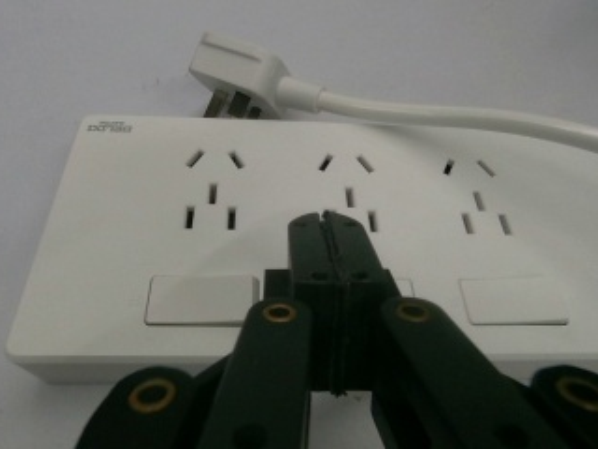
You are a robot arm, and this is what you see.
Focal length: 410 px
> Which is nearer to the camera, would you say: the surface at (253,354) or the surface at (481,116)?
Going with the surface at (253,354).
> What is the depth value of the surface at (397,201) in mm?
134 millimetres, roughly.
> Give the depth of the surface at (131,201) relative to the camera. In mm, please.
The surface at (131,201) sits about 123 millimetres away.
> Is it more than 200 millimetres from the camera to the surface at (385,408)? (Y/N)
N
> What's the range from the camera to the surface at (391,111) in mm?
The surface at (391,111) sits about 145 millimetres away.
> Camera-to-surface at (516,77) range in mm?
Roughly 217 millimetres.
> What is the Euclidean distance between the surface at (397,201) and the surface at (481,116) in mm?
Looks like 38 millimetres.
